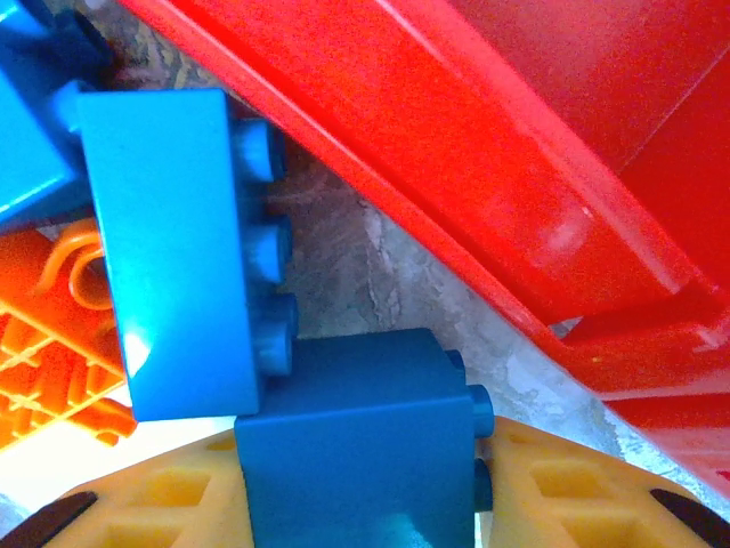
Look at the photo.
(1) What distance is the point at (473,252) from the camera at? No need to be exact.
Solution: 6 centimeters
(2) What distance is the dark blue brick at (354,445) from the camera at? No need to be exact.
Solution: 7 centimeters
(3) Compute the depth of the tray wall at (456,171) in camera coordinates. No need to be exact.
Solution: 5 centimeters
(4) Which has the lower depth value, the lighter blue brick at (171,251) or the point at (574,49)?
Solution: The lighter blue brick at (171,251)
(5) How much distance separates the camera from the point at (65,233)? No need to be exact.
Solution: 7 centimeters
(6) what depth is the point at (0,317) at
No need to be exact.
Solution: 7 centimeters
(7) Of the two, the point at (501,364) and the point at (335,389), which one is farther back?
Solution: The point at (501,364)
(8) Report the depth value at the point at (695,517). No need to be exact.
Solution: 6 centimeters
